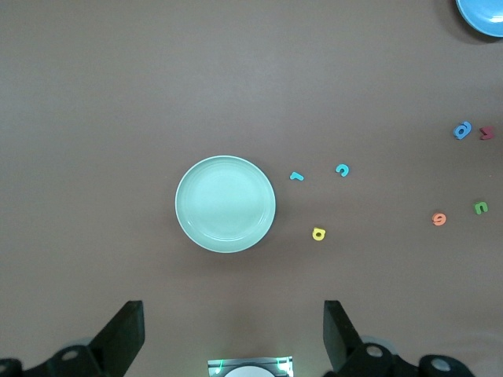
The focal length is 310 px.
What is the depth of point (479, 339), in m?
0.691
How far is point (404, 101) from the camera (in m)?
0.590
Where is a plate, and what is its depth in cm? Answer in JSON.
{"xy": [224, 199], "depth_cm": 62.2}
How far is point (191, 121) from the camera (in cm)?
59.5
